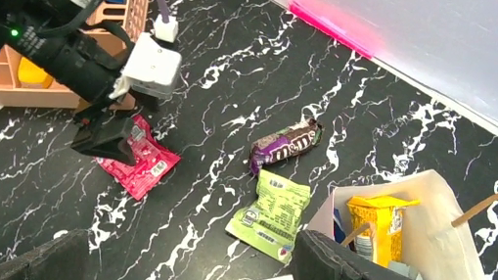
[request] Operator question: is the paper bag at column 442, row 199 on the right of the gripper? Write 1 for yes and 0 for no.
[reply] 1
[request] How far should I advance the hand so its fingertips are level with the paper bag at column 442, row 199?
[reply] 0.108 m
